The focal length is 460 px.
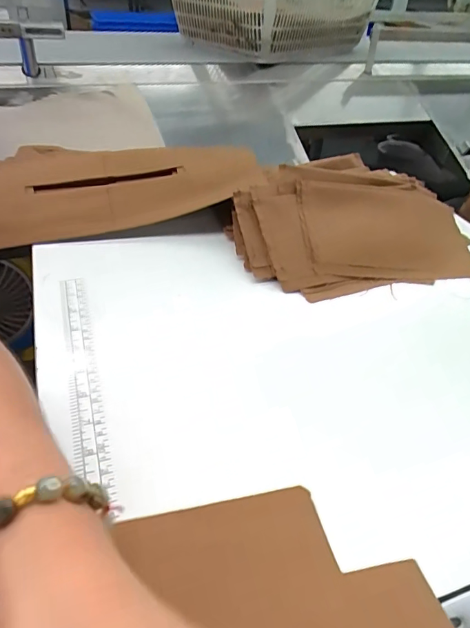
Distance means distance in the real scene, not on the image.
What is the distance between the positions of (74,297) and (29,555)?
31.7 centimetres

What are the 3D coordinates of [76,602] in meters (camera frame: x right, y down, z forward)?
(-0.053, 0.096, 0.155)

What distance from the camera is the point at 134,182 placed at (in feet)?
1.737

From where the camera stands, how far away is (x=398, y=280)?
482mm

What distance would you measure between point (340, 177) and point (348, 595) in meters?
0.401

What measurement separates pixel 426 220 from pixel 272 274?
0.191 m

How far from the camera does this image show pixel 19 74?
2.537 ft

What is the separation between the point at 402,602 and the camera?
0.809ft

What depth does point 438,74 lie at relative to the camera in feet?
3.474

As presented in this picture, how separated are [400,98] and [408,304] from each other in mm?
753

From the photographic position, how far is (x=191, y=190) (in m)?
0.519

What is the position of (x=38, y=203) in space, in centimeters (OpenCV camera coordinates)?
(-21.6, -12.2, 49.6)

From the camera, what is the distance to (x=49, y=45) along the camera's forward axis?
29.91 inches

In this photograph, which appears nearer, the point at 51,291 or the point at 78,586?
the point at 78,586

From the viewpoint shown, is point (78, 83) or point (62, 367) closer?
point (62, 367)

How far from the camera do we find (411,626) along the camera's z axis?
0.237 metres

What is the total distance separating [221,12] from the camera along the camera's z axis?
92.9 centimetres

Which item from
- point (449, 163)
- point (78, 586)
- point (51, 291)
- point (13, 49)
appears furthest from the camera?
point (449, 163)

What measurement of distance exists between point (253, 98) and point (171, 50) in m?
0.233

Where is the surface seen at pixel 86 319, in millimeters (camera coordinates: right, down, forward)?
(-159, 6, 488)

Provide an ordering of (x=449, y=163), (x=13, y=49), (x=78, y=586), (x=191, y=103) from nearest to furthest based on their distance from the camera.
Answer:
(x=78, y=586) → (x=13, y=49) → (x=191, y=103) → (x=449, y=163)

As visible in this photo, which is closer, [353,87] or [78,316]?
[78,316]

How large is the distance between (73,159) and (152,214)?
11.9 cm
